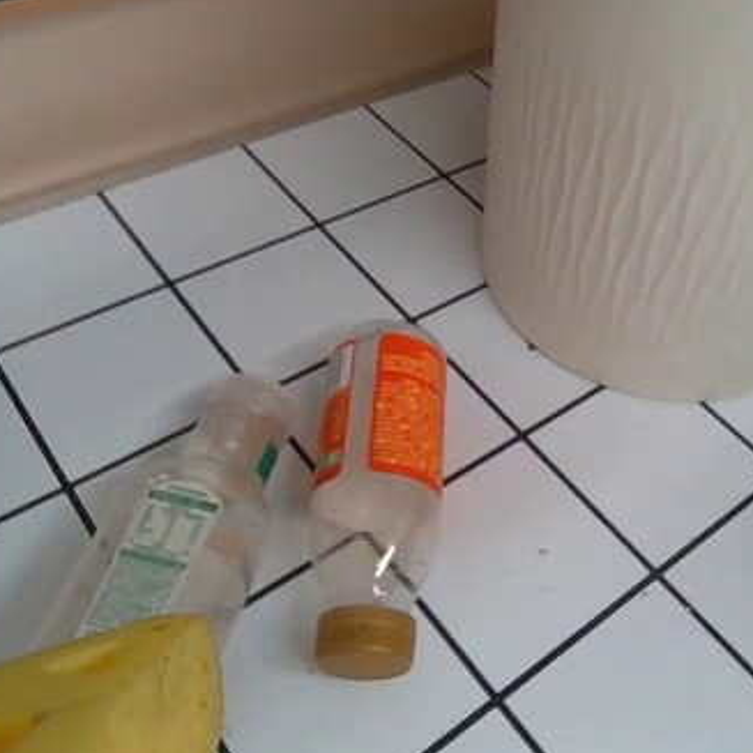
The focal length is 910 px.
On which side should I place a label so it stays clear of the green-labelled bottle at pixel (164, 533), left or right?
Right.

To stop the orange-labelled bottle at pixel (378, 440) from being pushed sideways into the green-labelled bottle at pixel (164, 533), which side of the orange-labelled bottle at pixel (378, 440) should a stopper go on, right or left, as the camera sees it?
Left.

